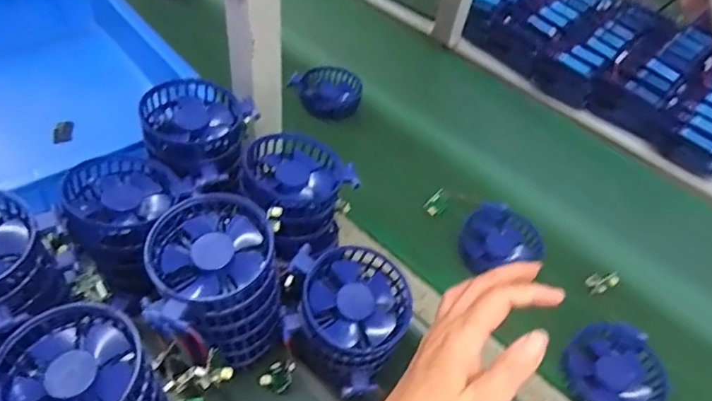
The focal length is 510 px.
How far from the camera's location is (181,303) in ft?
1.148

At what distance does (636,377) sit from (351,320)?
284 millimetres

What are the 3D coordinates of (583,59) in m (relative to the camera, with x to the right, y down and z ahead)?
(0.342, -0.212, 0.770)

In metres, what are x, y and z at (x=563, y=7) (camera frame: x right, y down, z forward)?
(0.359, -0.334, 0.886)

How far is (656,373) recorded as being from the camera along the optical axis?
1.568 ft

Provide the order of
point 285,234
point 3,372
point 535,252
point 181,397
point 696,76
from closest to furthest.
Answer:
point 3,372 → point 181,397 → point 285,234 → point 535,252 → point 696,76

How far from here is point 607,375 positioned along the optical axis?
47.2 cm

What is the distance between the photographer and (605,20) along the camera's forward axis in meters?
0.872

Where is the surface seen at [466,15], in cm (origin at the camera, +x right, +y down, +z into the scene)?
(17.8, -29.6, 82.3)

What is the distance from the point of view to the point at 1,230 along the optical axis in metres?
0.376

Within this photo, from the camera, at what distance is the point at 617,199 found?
769 mm

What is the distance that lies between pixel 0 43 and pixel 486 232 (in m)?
0.702

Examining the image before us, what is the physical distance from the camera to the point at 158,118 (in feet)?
1.635

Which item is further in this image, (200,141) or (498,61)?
(498,61)

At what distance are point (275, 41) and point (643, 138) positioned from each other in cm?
53.7

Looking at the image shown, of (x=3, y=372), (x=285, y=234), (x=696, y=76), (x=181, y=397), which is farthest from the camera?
(x=696, y=76)

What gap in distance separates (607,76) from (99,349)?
2.364 feet

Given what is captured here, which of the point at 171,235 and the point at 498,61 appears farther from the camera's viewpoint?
the point at 498,61

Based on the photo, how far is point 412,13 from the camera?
89.3 centimetres

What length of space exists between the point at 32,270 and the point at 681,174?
776 millimetres

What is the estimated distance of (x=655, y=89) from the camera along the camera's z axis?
0.745 meters

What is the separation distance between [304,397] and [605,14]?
81.8 cm

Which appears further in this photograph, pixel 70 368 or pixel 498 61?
pixel 498 61
